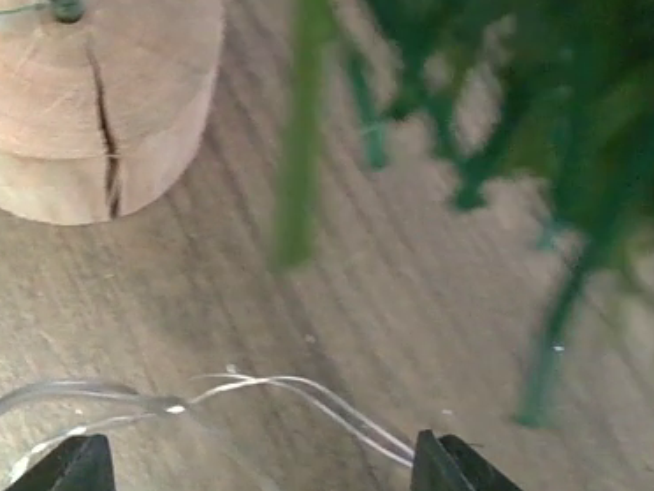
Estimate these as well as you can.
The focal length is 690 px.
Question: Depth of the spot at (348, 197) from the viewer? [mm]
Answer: 248 mm.

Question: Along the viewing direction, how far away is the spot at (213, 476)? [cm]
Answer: 20.5 cm.

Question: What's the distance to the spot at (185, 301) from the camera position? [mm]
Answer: 220 mm.

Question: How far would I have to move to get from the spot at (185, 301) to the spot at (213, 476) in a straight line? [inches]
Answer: 2.1 in.

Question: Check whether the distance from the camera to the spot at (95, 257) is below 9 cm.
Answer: No.

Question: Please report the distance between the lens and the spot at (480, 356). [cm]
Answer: 24.2 cm.

